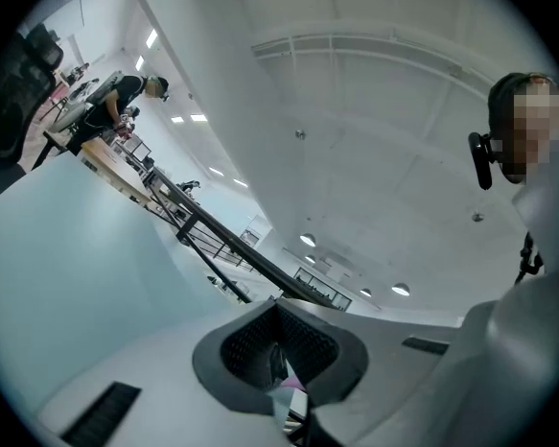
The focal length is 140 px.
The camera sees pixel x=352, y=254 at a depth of 16.7 feet.
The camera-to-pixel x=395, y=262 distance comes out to 13.0 feet.
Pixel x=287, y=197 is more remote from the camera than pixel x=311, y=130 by 6.5 feet.
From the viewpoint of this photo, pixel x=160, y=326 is 0.7 feet away.
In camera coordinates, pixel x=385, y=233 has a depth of 11.6 feet.
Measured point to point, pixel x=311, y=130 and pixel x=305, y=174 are 3.8 feet apart.
